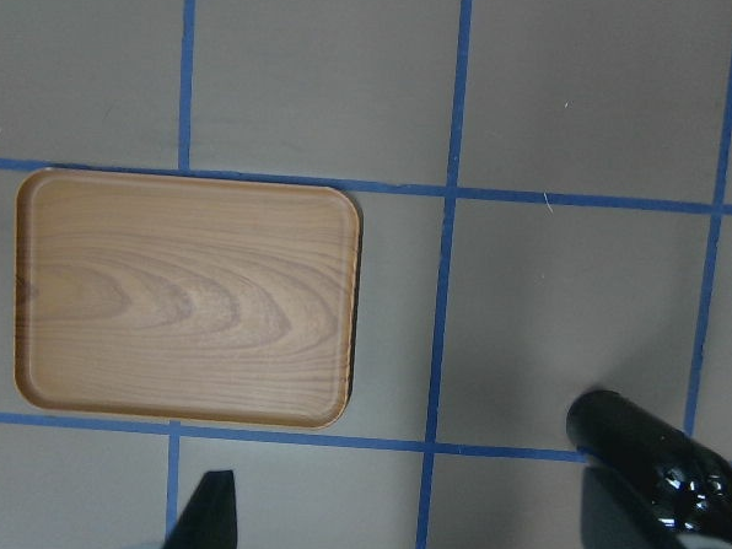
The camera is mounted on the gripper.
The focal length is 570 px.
The wooden tray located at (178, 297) lies to the gripper's left.
Only counting the approach direction, the wooden tray is forward of the fingertip plane by 36.9 centimetres.
